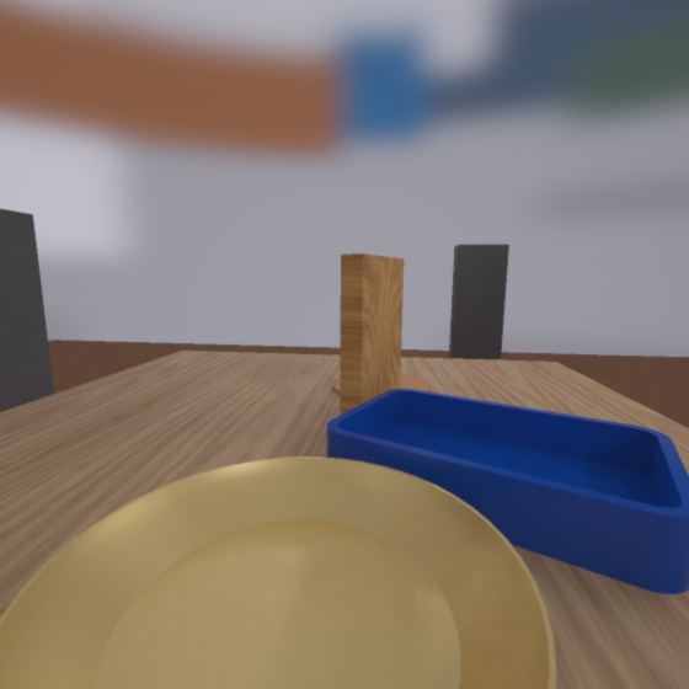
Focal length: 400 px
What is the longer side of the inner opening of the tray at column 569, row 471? 5.6 in
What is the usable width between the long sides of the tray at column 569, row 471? 3.3 in
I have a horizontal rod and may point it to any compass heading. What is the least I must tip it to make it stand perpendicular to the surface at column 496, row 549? 37 deg
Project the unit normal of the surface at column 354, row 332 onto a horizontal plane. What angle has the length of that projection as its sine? 90 deg
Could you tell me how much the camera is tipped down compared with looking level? 9 deg
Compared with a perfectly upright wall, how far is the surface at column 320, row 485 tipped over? 46 deg
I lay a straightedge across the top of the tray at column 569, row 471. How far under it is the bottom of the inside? 0.9 in
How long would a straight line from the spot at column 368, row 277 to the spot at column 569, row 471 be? 6.1 in
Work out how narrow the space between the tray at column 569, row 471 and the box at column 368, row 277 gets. 0.2 in
